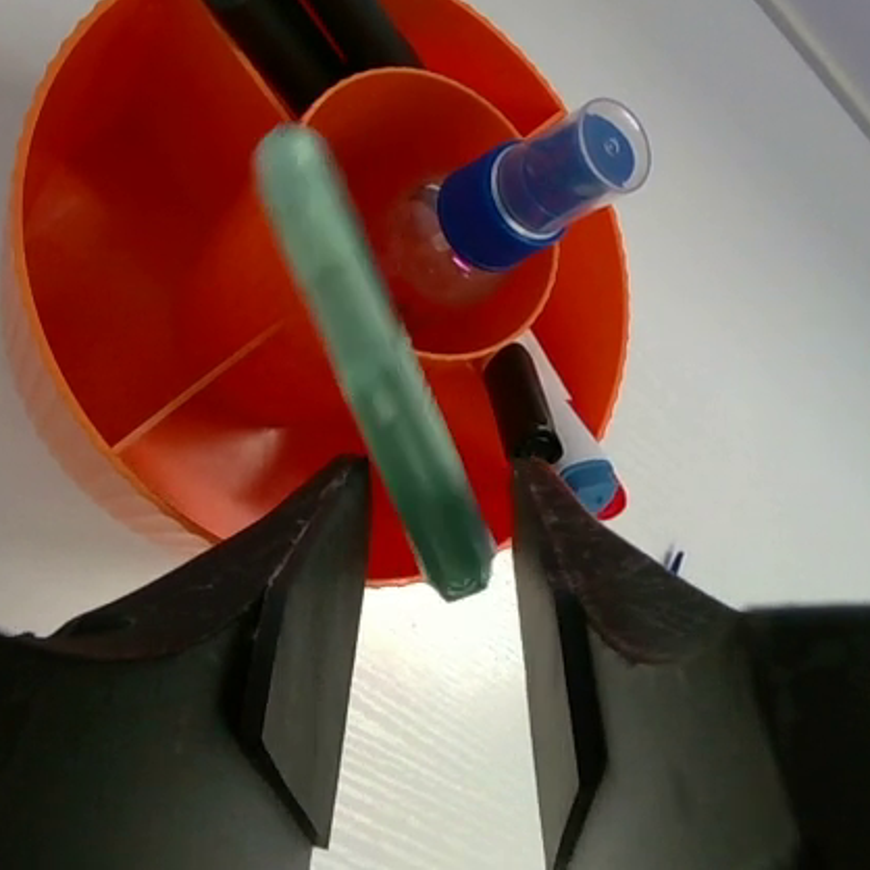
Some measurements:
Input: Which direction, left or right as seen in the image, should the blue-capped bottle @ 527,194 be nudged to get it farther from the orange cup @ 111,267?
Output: right
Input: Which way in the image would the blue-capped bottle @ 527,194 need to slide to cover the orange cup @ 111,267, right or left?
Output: left
